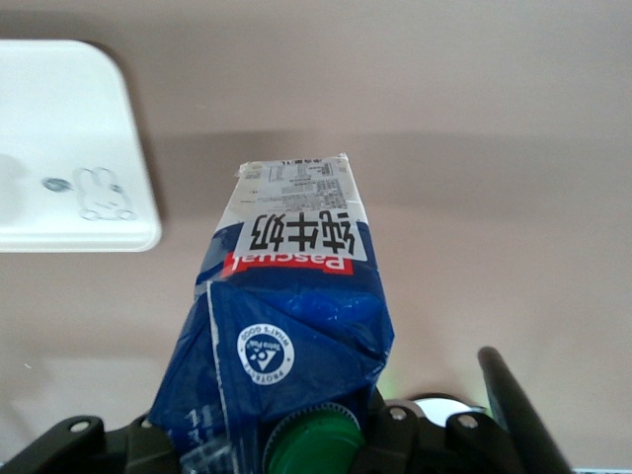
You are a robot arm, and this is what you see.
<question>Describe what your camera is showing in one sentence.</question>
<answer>A blue and white Pascual milk carton with a green cap appears upside down near black gripper parts, with a white object bearing a small bunny drawing on the pale surface to the left.</answer>
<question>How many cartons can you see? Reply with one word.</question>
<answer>One</answer>
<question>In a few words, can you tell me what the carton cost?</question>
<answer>I can't tell its price.</answer>
<question>Please estimate how far the spot at (204,18) lies from the milk at (296,286).</question>
<answer>30.7 centimetres</answer>
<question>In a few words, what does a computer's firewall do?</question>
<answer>Filters network traffic to block threats.</answer>
